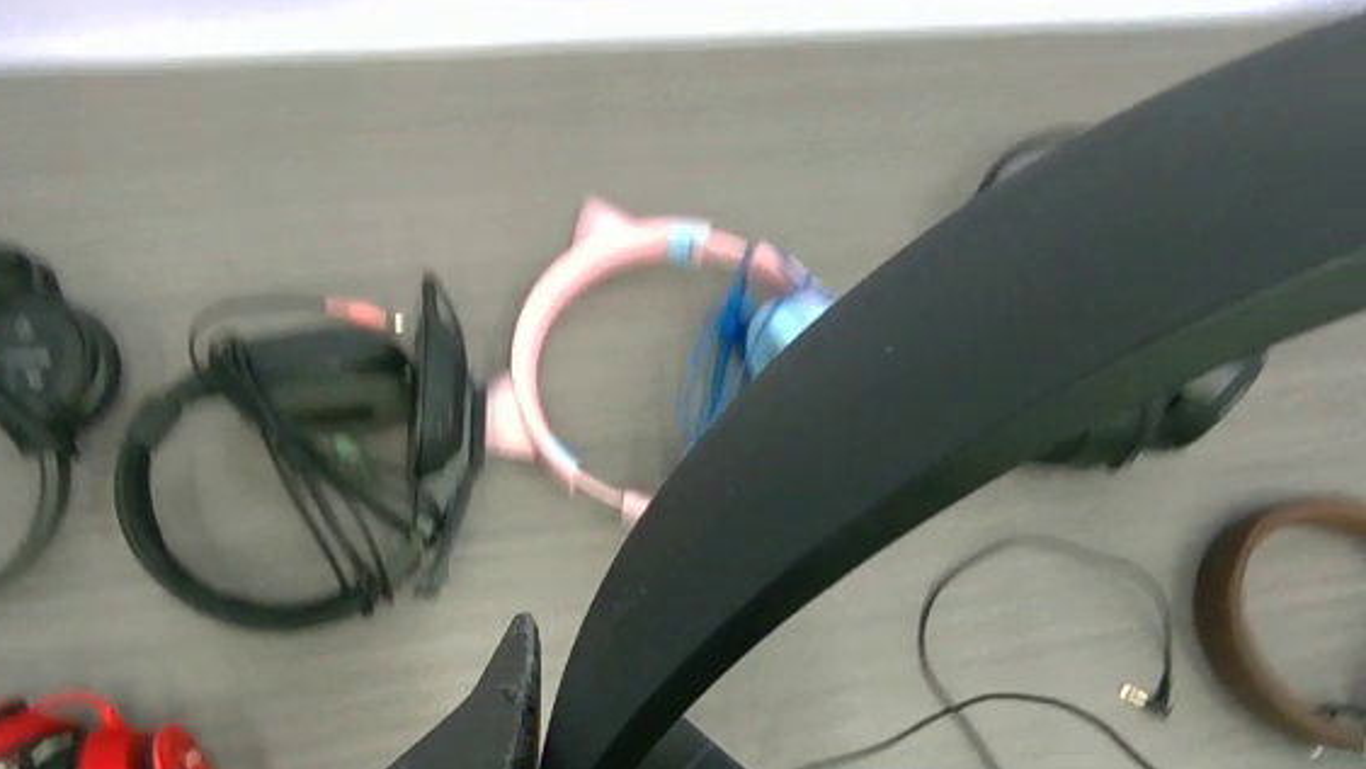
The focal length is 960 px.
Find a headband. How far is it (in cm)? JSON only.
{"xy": [615, 241], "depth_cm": 54.5}
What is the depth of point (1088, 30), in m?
0.67
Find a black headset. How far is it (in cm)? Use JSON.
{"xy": [32, 355], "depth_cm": 45.3}
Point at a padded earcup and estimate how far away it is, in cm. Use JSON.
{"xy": [440, 396], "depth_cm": 46.4}
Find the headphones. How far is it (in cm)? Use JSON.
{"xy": [323, 384], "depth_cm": 45.9}
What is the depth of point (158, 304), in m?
0.53
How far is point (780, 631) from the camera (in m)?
0.53
